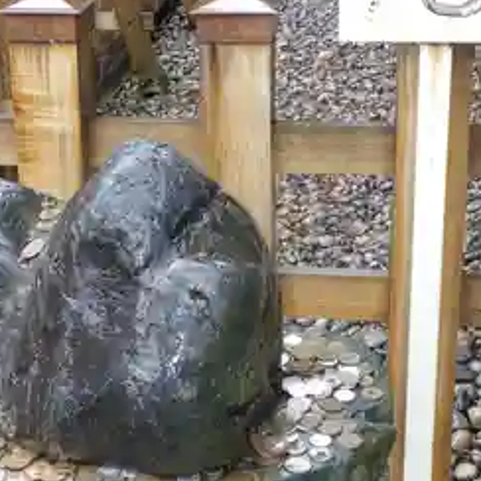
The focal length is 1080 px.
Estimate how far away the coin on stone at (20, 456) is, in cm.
150.0
